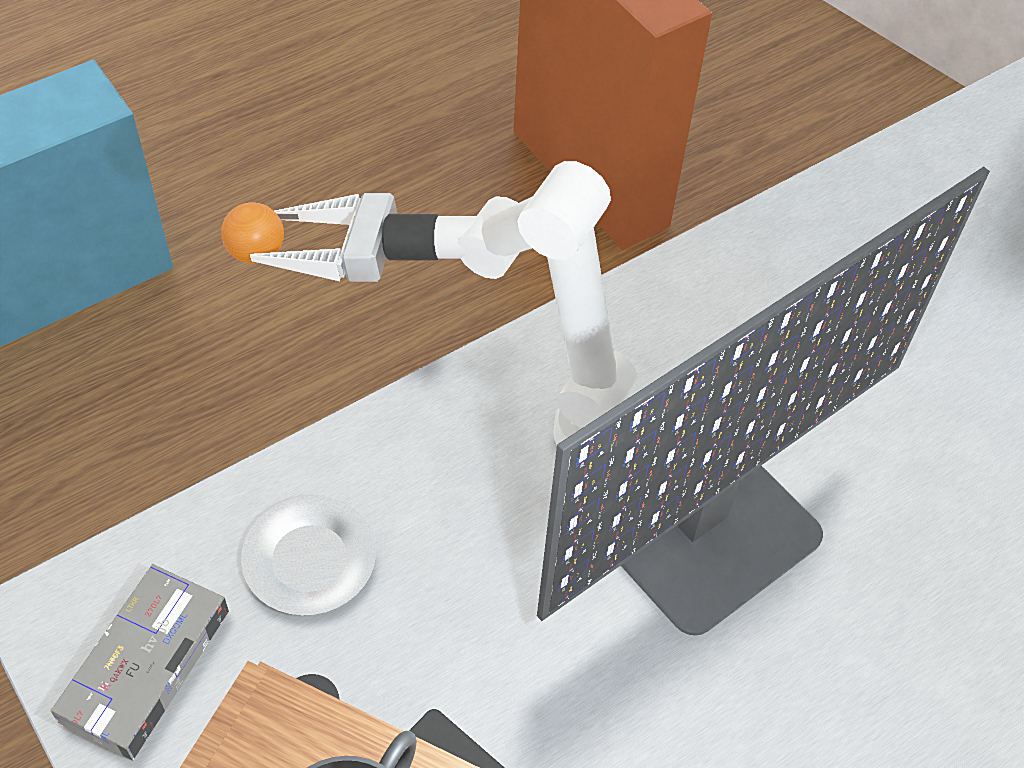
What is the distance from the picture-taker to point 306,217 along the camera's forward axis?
1.72 m

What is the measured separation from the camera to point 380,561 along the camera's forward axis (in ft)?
5.11

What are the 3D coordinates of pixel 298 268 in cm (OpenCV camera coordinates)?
(-25.8, -14.0, 165.6)

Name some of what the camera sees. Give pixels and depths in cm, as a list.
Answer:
- box (141, 661): 143.8 cm
- plate (308, 555): 155.3 cm

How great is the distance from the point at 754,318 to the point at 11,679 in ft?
2.87

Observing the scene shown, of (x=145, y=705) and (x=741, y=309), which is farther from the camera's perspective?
(x=741, y=309)

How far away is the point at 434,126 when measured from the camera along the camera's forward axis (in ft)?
10.04

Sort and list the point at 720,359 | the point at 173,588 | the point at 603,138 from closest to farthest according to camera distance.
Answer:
the point at 720,359 < the point at 173,588 < the point at 603,138

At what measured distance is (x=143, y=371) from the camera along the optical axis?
2.65 meters

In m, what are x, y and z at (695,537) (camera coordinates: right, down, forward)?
(0.210, 0.176, 1.567)

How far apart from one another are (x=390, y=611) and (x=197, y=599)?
210 mm

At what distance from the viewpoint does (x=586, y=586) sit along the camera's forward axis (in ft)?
4.60

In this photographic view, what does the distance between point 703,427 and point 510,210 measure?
356mm

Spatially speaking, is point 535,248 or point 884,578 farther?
point 884,578

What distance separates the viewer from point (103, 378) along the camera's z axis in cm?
264.1

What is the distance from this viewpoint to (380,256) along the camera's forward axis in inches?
64.78

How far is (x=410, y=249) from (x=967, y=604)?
30.14 inches

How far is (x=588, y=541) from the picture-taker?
1.31 m
